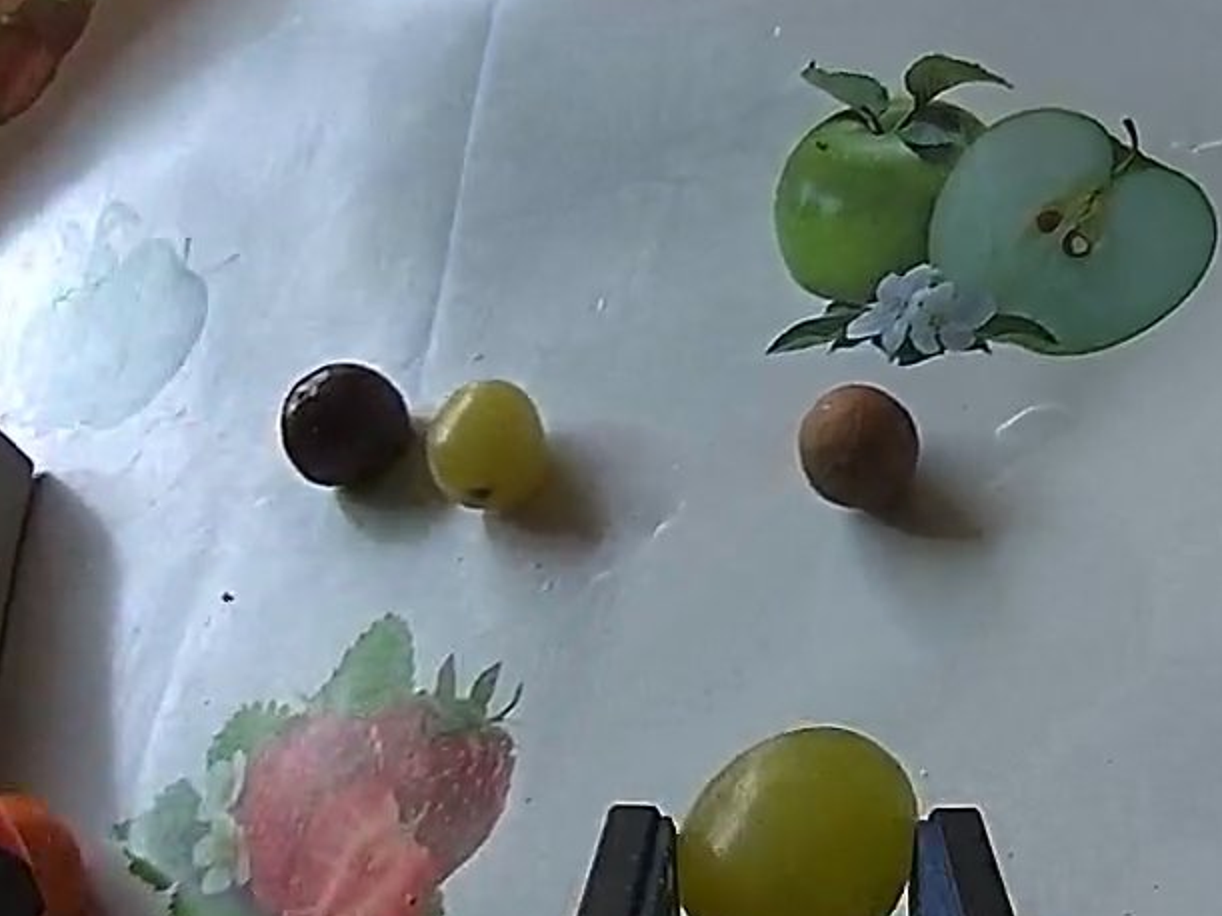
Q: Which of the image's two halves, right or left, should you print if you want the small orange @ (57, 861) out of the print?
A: right
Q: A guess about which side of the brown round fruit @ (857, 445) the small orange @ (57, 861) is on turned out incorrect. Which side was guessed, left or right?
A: right
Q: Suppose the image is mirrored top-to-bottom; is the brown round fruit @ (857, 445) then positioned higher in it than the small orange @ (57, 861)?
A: no
